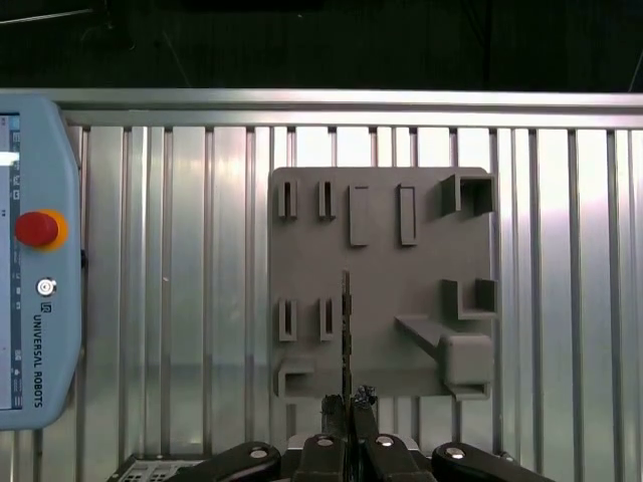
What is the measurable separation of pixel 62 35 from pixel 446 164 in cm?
124.3

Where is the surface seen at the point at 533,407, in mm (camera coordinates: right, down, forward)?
(205, 154, 378)

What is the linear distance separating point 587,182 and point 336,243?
0.26 meters

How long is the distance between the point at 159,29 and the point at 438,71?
2.679ft

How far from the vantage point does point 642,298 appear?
0.38 metres

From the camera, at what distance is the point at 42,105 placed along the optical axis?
345mm

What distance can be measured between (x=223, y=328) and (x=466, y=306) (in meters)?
0.23

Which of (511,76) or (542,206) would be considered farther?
(511,76)

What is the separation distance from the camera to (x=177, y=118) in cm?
38.0

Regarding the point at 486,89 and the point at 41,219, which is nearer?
the point at 41,219

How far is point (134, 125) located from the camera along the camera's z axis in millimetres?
378

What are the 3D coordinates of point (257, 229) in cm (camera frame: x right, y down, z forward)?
(-5.9, -1.6, 37.7)

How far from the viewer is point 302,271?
1.220 ft

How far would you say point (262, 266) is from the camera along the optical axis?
376 mm

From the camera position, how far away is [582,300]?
0.38 m

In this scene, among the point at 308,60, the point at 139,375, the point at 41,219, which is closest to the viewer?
the point at 41,219

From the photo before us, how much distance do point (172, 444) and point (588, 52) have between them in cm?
147.3

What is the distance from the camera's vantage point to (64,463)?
366 millimetres

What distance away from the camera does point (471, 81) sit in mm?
1159

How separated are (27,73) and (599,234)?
140.7 centimetres

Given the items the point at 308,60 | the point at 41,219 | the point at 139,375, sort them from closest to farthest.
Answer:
the point at 41,219
the point at 139,375
the point at 308,60

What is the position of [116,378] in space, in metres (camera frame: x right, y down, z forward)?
(-0.191, 0.124, 0.371)
